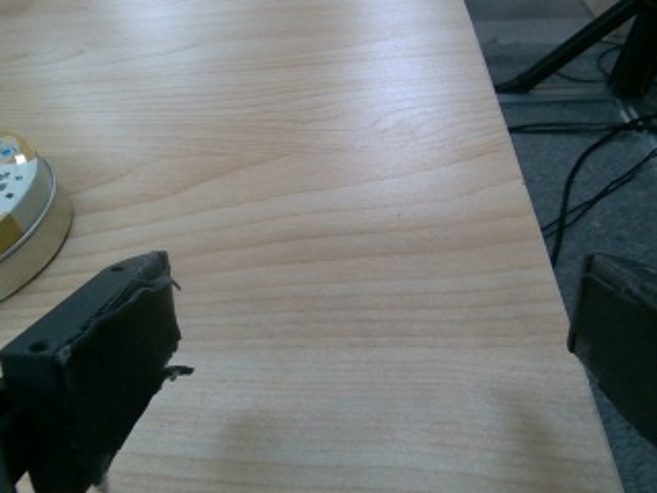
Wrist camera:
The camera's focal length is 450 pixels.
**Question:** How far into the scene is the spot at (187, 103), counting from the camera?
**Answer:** Estimated at 0.206 metres.

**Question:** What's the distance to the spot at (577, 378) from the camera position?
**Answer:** I'd say 0.111 metres.

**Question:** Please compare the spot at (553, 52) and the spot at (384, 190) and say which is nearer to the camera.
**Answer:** Should be the spot at (384, 190).

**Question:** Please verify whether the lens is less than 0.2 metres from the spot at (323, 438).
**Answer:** yes

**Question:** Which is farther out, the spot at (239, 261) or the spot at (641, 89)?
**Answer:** The spot at (641, 89), by depth.

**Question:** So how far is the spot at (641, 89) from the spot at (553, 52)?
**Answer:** My estimate is 0.231 metres.

